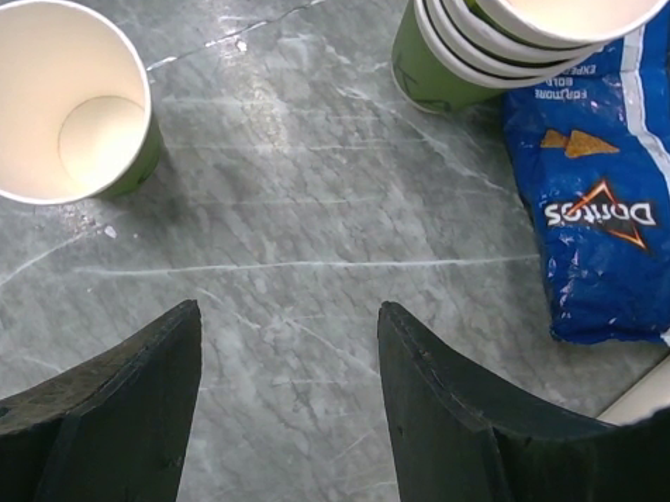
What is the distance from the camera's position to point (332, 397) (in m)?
0.355

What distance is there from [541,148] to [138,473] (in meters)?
0.300

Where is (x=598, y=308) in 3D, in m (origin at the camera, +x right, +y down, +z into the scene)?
(0.140, 0.031, 0.300)

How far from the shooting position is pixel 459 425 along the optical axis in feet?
0.237

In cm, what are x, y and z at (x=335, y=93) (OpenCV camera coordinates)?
(0.0, -10.1, 35.5)

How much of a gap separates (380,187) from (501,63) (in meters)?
0.133

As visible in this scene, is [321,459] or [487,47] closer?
[487,47]

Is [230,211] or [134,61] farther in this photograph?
[230,211]

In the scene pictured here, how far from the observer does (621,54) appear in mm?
351

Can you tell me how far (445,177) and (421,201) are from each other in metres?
0.022

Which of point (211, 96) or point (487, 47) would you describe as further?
point (211, 96)

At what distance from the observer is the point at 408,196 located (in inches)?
14.22

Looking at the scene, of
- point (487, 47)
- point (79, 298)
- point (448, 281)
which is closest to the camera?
point (487, 47)

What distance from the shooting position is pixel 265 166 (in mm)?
349

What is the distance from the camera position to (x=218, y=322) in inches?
13.59

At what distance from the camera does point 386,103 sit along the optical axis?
1.178ft

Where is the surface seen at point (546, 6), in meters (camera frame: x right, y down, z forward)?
(0.078, -0.090, 0.205)

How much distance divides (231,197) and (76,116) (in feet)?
0.347

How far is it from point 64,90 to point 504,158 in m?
0.274

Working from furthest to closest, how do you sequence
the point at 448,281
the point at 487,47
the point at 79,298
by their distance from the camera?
the point at 448,281
the point at 79,298
the point at 487,47

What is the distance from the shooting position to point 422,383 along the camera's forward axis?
0.093m

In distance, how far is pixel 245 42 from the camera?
0.347m

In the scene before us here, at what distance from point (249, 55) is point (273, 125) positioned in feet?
0.155
